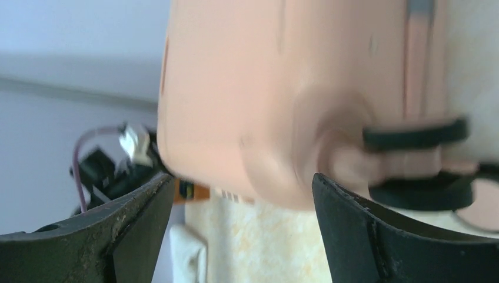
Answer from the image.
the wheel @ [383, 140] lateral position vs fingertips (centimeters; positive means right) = 9.5
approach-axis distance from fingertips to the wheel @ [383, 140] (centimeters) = 3.2
